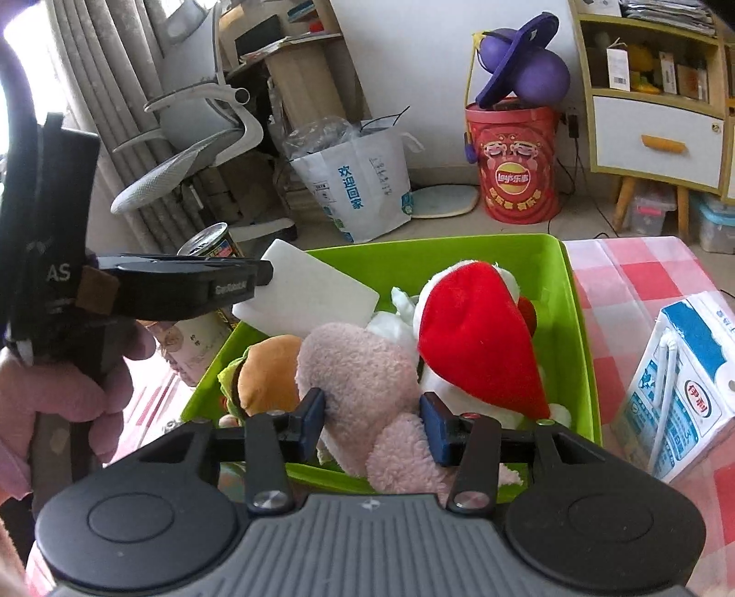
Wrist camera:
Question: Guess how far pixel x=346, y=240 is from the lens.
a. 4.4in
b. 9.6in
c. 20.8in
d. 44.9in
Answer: d

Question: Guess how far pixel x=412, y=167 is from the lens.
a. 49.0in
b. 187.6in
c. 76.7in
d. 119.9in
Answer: a

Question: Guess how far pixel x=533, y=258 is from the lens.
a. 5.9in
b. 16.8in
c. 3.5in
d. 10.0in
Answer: d

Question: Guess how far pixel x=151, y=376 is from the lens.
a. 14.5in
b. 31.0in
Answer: a

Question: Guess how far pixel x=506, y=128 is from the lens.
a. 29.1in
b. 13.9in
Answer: a

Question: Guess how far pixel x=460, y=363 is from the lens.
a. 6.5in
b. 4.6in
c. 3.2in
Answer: a

